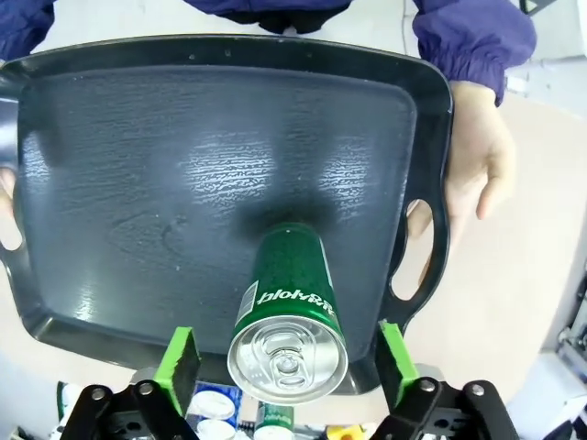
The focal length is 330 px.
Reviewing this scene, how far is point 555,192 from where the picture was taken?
0.419 meters

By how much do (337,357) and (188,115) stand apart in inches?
9.01

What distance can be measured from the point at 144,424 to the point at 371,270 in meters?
0.258

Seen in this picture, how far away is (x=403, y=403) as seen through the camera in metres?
0.097

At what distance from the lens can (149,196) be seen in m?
0.290

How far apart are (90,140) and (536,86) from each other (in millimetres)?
1740

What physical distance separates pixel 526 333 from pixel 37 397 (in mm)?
2993

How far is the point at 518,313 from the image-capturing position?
0.483 metres

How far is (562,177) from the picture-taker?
41.1cm

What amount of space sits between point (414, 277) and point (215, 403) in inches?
12.55

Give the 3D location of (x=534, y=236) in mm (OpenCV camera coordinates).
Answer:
(385, 14, 440)

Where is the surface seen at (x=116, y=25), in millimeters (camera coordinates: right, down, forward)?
(-756, -861, 1088)

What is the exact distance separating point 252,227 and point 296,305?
161 mm

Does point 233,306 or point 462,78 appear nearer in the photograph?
point 462,78

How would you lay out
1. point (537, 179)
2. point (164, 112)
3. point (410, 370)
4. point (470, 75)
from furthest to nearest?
point (537, 179) > point (164, 112) > point (470, 75) > point (410, 370)

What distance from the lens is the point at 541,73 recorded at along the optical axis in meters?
1.171

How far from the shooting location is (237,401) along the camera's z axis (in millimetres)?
364

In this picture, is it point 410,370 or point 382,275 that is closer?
point 410,370

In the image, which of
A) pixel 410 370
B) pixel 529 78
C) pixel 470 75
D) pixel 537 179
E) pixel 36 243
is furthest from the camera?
pixel 529 78

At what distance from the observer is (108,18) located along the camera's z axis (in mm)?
1077

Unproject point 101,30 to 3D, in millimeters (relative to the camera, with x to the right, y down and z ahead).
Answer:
(-832, -852, 1090)

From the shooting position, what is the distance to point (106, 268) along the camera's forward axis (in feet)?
1.029

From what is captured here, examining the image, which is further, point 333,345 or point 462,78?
point 462,78
